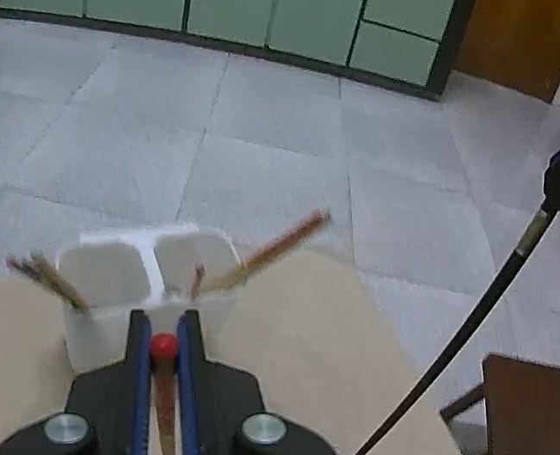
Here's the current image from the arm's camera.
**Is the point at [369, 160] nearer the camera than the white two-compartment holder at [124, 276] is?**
no

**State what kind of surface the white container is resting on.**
It is resting on a flat beige surface.

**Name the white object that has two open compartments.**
a two-compartment holder

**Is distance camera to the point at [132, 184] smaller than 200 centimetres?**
yes

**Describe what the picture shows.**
A black gripper holds a red-tipped stick in front of a white container with more sticks in it, with a tiled floor and green cabinets beyond.

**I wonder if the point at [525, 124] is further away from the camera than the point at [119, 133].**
yes

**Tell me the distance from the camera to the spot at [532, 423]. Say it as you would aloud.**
eighty-nine centimetres

